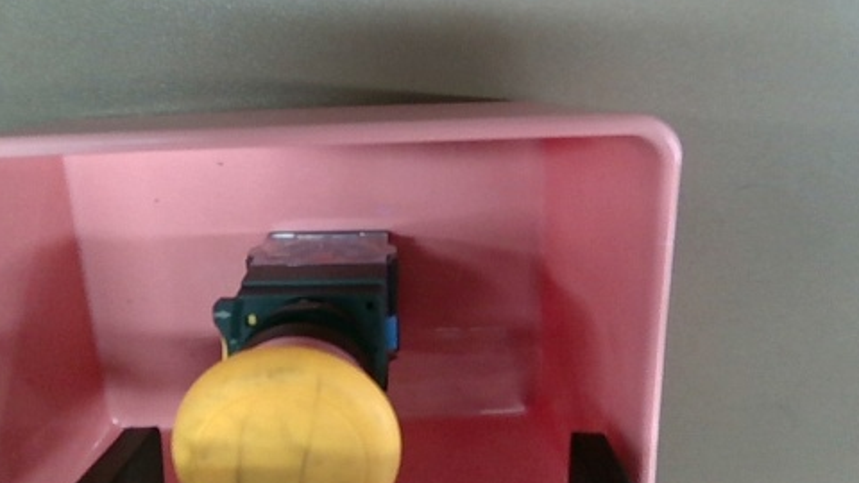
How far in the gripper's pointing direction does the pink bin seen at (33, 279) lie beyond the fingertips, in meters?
0.006 meters

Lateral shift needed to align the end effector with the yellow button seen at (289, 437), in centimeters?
Left 1.1 centimeters

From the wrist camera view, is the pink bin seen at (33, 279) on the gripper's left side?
Yes

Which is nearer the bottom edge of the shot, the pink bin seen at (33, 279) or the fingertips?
The fingertips

